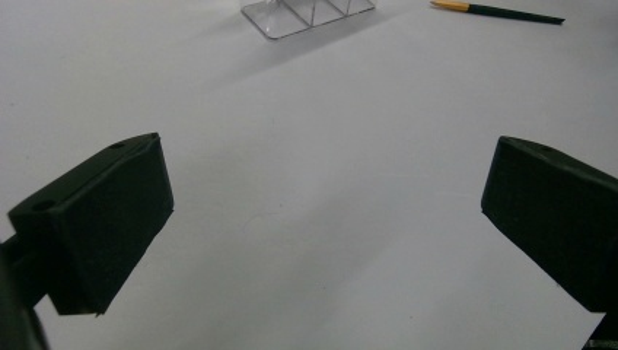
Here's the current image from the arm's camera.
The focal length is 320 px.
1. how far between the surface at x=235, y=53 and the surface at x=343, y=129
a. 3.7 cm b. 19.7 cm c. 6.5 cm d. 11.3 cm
d. 11.3 cm
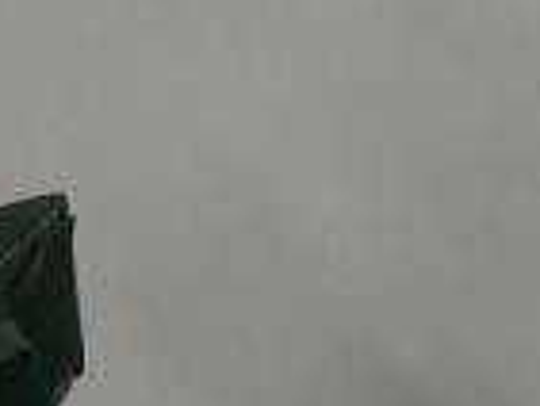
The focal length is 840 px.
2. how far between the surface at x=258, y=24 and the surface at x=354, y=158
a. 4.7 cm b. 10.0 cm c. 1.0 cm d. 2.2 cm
a. 4.7 cm
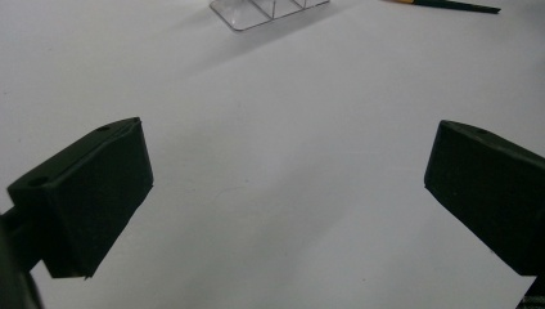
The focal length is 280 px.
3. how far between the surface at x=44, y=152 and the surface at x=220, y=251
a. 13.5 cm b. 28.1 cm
a. 13.5 cm
